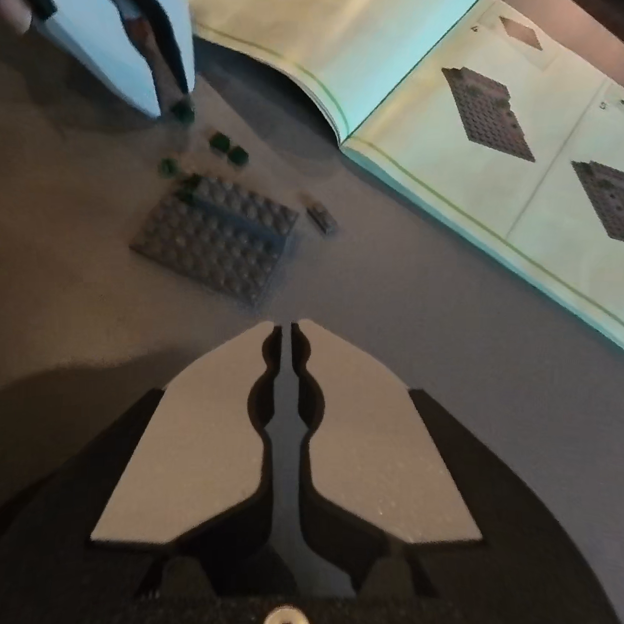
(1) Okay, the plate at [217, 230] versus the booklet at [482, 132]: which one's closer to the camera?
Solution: the plate
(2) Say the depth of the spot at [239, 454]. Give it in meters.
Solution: approx. 0.075 m
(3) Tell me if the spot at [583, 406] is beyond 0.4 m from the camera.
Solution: no
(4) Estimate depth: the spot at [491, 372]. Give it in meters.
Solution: approx. 0.195 m
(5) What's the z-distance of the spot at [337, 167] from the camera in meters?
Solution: approx. 0.227 m
